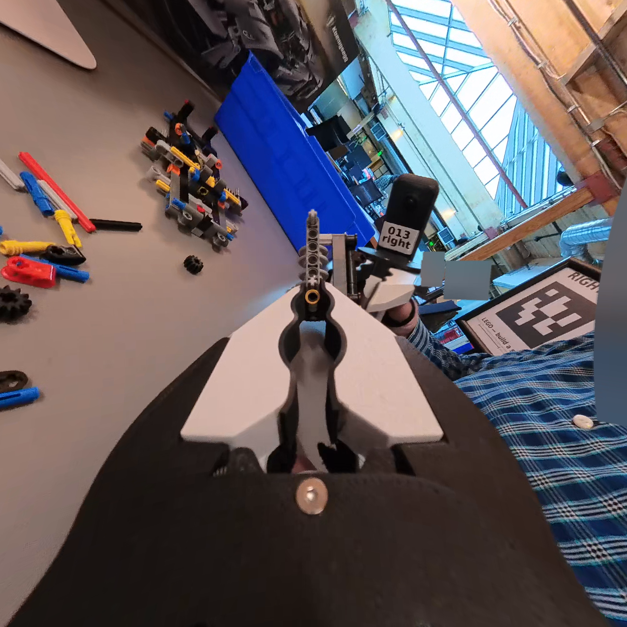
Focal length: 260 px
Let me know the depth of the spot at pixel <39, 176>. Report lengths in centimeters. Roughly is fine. 14
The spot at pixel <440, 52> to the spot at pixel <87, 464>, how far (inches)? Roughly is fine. 288
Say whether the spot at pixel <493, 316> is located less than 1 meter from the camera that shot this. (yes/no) Yes.
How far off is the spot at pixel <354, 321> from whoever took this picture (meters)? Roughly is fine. 0.10
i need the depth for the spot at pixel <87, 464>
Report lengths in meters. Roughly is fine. 0.10
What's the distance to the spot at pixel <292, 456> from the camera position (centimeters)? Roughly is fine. 18
